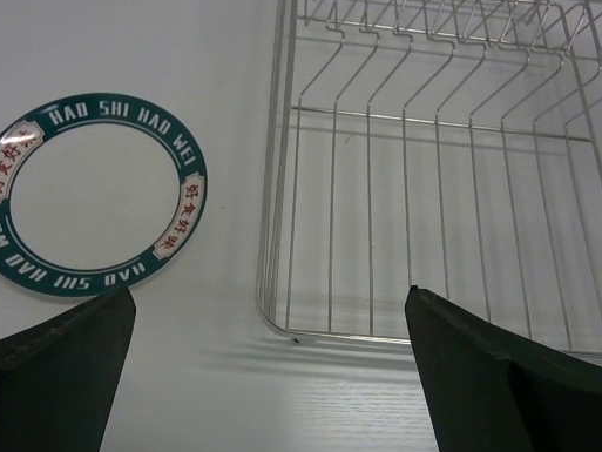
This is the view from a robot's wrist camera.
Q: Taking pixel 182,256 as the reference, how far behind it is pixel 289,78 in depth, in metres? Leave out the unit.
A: 0.086
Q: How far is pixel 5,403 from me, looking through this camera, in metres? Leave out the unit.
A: 0.080
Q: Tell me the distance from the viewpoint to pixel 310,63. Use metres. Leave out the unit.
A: 0.447
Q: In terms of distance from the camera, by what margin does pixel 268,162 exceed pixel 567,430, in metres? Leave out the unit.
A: 0.328
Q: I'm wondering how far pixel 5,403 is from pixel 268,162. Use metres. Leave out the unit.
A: 0.327
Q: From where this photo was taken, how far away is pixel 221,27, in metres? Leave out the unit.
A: 0.454
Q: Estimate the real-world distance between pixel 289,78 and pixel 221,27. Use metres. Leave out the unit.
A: 0.089
